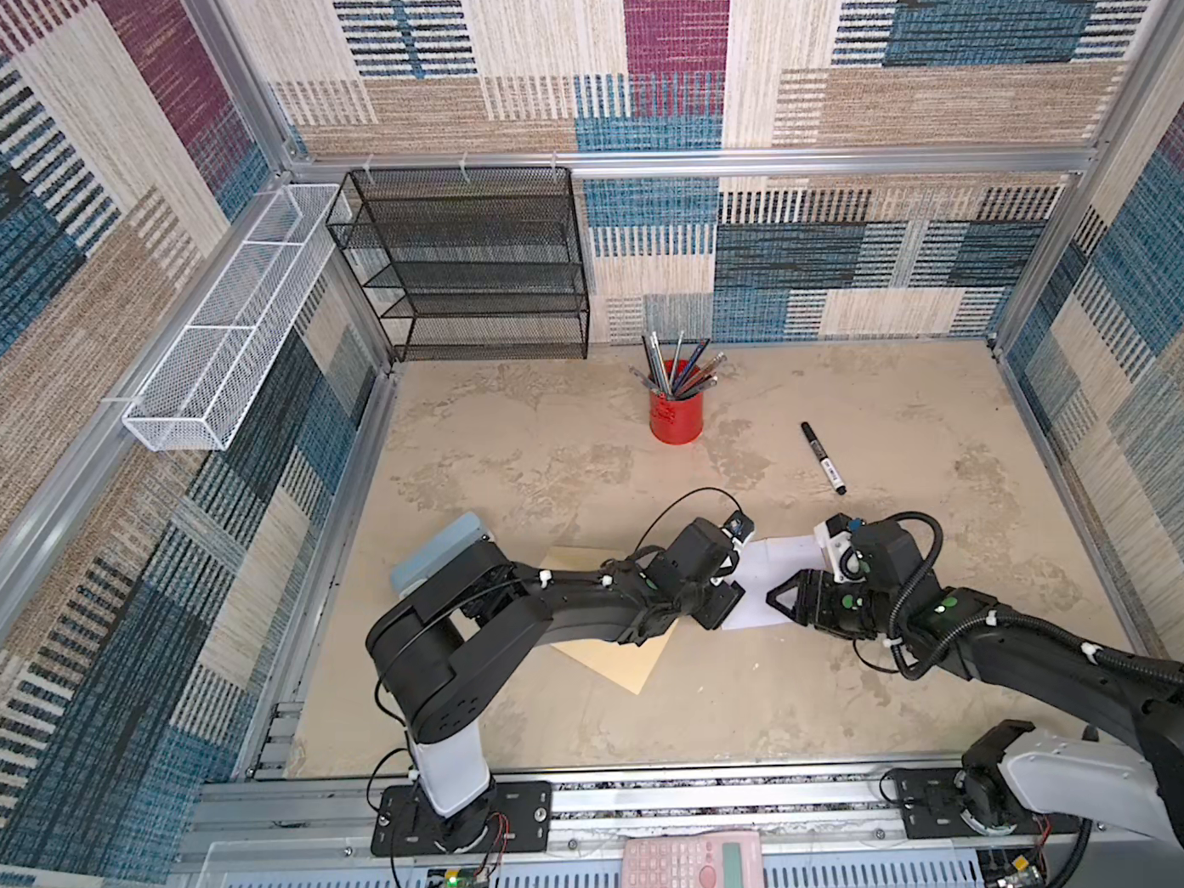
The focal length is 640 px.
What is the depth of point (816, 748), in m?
0.798
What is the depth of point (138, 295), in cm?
69.1
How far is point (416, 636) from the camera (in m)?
0.489
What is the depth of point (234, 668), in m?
0.830
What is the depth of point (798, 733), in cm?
80.7
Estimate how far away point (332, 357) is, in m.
1.098
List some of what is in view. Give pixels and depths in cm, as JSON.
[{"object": "red pen cup", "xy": [675, 419], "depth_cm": 103.6}, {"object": "pink calculator", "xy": [686, 867], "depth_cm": 70.7}, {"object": "black wire shelf rack", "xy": [452, 263], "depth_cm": 110.5}]
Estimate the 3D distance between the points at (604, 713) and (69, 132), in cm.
84.2
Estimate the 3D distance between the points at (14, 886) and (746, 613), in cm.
75.8
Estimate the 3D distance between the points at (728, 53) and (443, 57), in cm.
37.4
